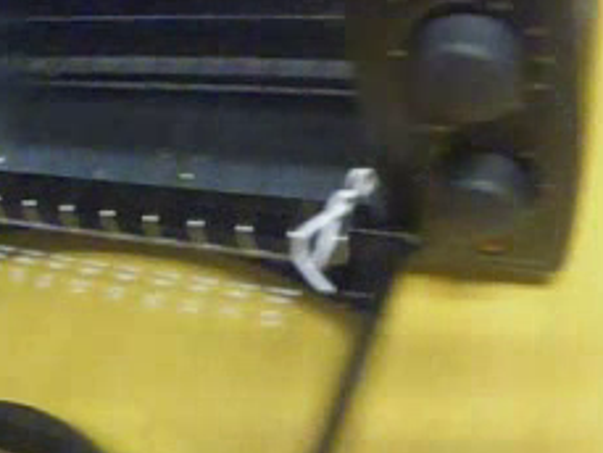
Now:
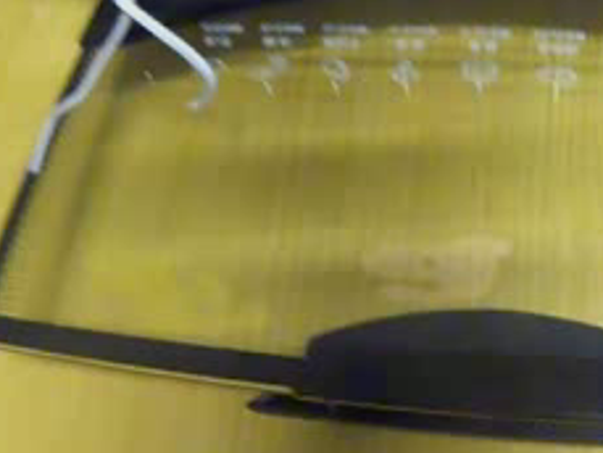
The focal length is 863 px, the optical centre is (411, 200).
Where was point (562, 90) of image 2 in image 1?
[162, 295]
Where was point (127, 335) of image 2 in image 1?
out of view
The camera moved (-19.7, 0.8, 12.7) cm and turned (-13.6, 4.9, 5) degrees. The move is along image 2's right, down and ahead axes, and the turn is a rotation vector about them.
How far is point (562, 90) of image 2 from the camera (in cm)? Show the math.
In image 1: (162, 295)
Lens distortion: too large to triangulate
Depth by eye ≈ 25.9 cm
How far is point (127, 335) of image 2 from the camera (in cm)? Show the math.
In image 1: out of view, so can't triangulate
Depth by eye ≈ 23.4 cm
